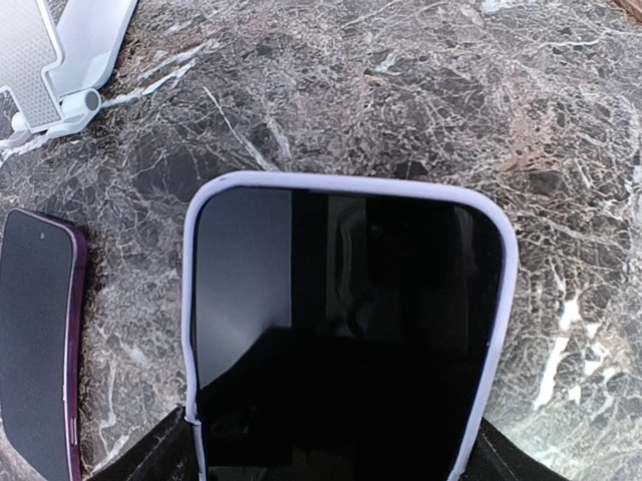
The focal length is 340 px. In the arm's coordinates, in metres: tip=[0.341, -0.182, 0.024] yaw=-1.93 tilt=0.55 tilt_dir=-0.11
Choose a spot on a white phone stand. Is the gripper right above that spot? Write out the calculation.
White phone stand: at (54, 67)
Spot straight below the gripper: (321, 423)
Error right in the image ≈ -0.107 m
Error up in the image ≈ 0.131 m
Image right, in the arm's axes = (cos(yaw), sin(yaw)) = (cos(-1.93), sin(-1.93)) = (-0.352, -0.936)
Image up, in the arm's axes = (-sin(yaw), cos(yaw)) = (0.936, -0.352)
Move = error right × image right + error up × image up = -0.107 × (-0.352, -0.936) + 0.131 × (0.936, -0.352) = (0.160, 0.054) m
Target = tip + move = (0.341, -0.182) + (0.160, 0.054) = (0.501, -0.128) m
Distance to move = √(0.160² + 0.054²) = 0.169 m
Lined up (within 0.02 m)? 0.169 ≥ 0.02, so no
